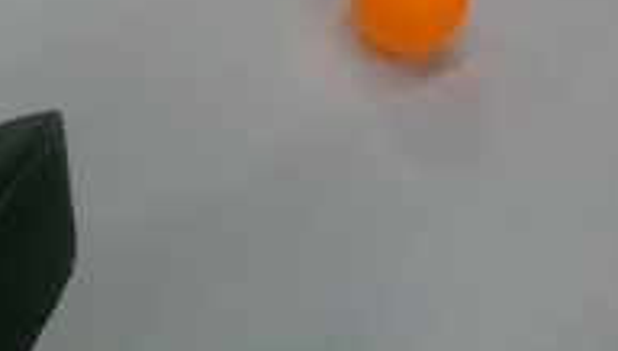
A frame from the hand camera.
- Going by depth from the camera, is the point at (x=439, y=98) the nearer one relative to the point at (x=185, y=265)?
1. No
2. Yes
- 1
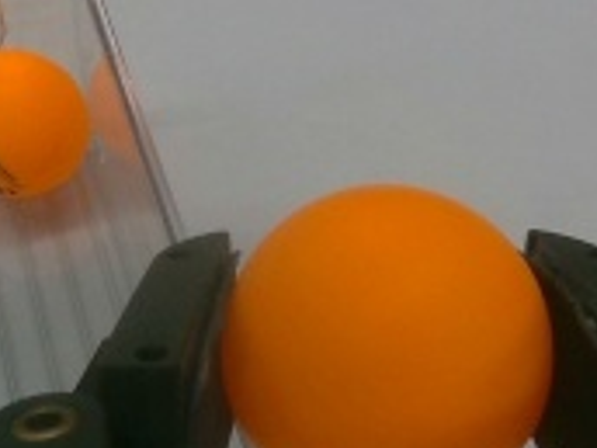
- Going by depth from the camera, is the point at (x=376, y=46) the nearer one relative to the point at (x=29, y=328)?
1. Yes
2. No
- 2
